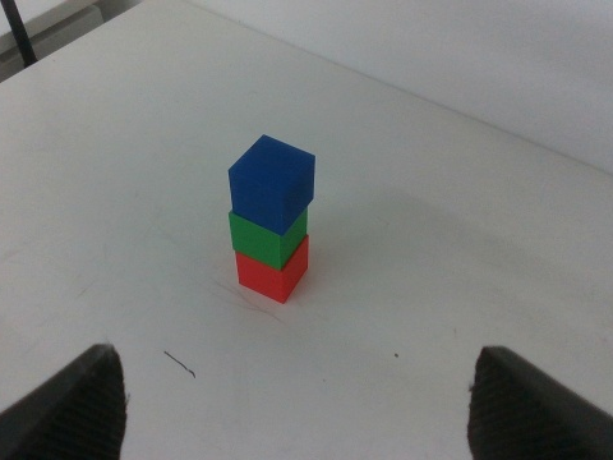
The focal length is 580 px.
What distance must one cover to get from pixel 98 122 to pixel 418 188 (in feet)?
1.311

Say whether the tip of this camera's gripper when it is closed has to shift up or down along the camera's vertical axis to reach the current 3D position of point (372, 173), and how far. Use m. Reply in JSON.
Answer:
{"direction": "up", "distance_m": 0.098}

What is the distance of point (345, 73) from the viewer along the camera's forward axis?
803 millimetres

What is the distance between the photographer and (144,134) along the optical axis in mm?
700

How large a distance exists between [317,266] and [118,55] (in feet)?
1.519

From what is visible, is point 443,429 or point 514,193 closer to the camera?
point 443,429

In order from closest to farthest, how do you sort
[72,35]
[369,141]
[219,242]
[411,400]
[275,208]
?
1. [275,208]
2. [411,400]
3. [219,242]
4. [369,141]
5. [72,35]

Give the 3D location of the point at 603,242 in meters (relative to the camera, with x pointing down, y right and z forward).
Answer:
(0.012, 0.301, 0.617)

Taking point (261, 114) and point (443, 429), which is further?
point (261, 114)

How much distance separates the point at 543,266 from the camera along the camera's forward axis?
593 millimetres

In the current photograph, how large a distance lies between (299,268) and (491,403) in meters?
0.441

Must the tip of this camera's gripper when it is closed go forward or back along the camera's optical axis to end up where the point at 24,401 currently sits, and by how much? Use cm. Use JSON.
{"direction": "back", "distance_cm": 3.1}

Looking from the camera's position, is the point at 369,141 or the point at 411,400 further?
the point at 369,141

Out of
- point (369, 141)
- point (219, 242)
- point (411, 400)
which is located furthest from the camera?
point (369, 141)

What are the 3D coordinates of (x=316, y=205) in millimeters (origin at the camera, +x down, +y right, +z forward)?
(-27, 10, 634)

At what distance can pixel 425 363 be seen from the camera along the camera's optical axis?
1.684 feet

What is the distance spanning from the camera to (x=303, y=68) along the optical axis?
807 millimetres

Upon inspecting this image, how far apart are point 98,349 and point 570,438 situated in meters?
0.081

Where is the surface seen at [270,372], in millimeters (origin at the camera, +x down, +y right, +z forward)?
(124, -32, 499)

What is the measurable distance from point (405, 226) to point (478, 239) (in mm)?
74

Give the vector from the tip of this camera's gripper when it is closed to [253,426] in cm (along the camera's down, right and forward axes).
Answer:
(12.7, -4.1, 34.8)

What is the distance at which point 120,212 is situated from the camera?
612 mm

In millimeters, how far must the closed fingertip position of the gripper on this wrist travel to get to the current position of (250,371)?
392

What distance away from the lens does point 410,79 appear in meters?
0.757

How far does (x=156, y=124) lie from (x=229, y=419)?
39.7cm

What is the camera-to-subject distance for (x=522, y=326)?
1.786ft

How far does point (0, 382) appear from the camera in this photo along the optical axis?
0.480 metres
